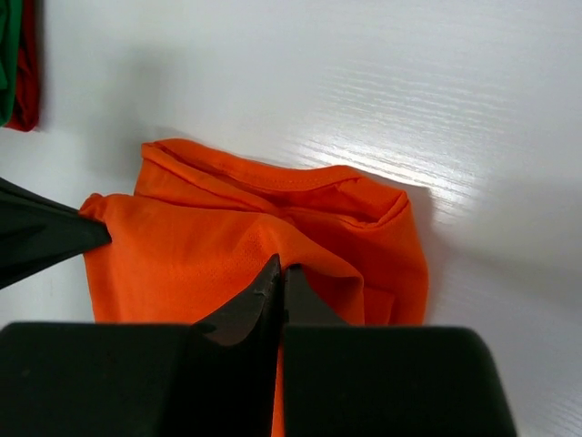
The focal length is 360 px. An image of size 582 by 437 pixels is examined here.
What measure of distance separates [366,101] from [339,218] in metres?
0.058

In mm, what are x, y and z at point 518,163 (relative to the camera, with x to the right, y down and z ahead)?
(86, -21, 138)

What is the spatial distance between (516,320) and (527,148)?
0.069m

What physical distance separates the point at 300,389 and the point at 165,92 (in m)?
0.263

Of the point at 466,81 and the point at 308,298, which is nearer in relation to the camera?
the point at 308,298

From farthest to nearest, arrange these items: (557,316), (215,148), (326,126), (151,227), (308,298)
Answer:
1. (215,148)
2. (151,227)
3. (326,126)
4. (557,316)
5. (308,298)

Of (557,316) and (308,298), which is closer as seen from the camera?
(308,298)

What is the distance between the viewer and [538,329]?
0.461ft

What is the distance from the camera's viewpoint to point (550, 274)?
0.448ft

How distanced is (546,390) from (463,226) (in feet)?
0.237

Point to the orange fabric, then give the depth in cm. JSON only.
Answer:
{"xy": [210, 255], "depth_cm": 18.4}

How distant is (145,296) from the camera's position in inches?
8.07

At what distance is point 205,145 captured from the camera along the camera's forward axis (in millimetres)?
236

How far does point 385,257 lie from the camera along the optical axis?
0.524 ft

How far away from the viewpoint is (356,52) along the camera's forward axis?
0.170 metres

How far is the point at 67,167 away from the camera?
0.350 m

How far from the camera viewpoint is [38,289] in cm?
43.1

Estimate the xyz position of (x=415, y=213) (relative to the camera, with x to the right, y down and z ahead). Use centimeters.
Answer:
(5.3, -0.1, 16.3)
